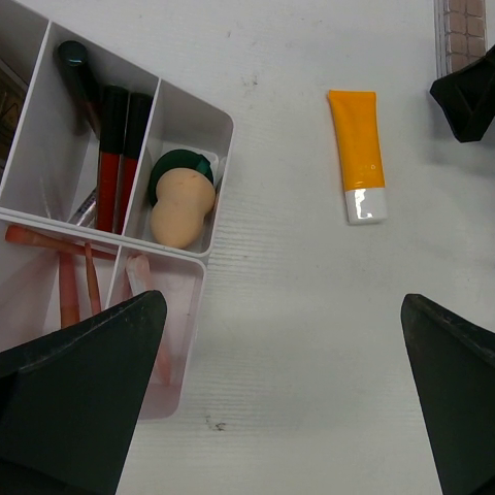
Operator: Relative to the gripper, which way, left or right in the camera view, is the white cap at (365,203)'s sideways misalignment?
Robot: right
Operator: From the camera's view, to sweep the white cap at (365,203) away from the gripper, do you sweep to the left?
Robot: no
